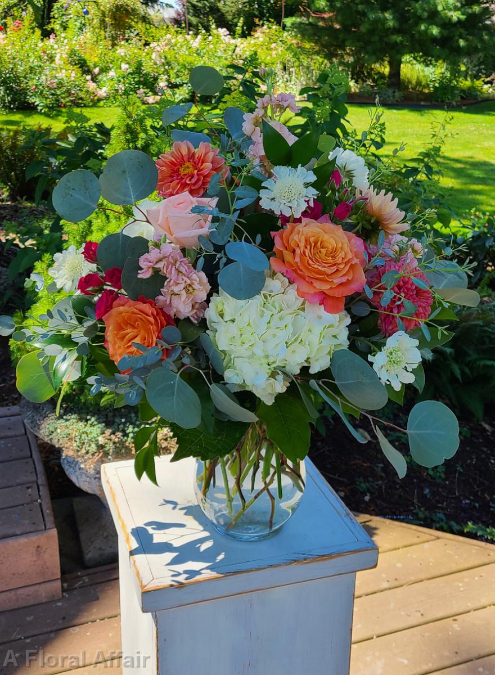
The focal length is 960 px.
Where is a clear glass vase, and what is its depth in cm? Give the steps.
Pixel: (250, 488)
Endpoints: (201, 508), (304, 466)
Size in the image = √((304 - 201)² + (508 - 466)²) = 111 px
Physical size ≈ 15.8 cm
Distance from the camera = focal length · physical size / size in the image = 960 · 15.8 / 111 = 136.6 cm
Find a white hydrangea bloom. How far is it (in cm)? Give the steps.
Pixel: (273, 337)
Endpoints: (213, 340), (347, 333)
Size in the image = √((347 - 213)² + (340 - 333)²) = 134 px
Physical size ≈ 15.8 cm
Distance from the camera = focal length · physical size / size in the image = 960 · 15.8 / 134 = 113.2 cm
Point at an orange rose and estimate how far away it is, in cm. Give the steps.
Pixel: (320, 262)
Endpoints: (279, 230), (360, 291)
Size in the image = √((360 - 279)² + (291 - 230)²) = 101 px
Physical size ≈ 11.6 cm
Distance from the camera = focal length · physical size / size in the image = 960 · 11.6 / 101 = 110.3 cm
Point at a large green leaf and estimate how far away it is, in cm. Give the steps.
Pixel: (208, 441)
Endpoints: (174, 453), (248, 428)
Size in the image = √((248 - 174)² + (453 - 428)²) = 78 px
Physical size ≈ 9.9 cm
Distance from the camera = focal length · physical size / size in the image = 960 · 9.9 / 78 = 121.8 cm
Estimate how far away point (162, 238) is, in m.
1.13
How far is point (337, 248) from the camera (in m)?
1.09
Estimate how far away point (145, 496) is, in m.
1.53
